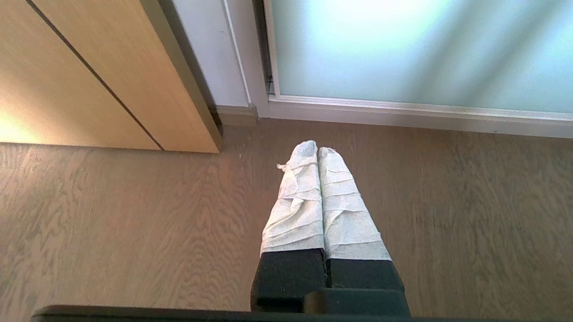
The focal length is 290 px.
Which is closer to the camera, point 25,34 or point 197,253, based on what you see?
point 25,34

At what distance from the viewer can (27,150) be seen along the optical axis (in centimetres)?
82.8

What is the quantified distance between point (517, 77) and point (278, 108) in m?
0.581

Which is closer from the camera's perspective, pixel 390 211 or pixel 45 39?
pixel 45 39

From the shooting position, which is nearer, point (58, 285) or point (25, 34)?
point (25, 34)

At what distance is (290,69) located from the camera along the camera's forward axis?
0.698 metres

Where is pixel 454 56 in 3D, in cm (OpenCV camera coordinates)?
(35.6, -23.2, 61.4)

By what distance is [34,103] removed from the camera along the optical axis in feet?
2.031

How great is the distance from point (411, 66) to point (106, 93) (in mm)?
650

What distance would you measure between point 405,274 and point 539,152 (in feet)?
1.744

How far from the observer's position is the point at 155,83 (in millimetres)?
531

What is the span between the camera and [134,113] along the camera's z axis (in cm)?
63.0

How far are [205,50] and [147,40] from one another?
18.8cm

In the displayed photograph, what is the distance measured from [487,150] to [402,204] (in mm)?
307

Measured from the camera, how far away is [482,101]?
29.34 inches

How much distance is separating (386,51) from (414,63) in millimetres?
76

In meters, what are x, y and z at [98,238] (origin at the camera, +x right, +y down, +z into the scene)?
(-0.477, 0.184, 0.717)

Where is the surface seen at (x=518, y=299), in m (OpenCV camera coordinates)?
(0.518, 0.304, 0.645)

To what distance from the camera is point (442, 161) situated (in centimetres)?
79.4

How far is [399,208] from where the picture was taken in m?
0.740

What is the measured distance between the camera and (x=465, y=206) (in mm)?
739
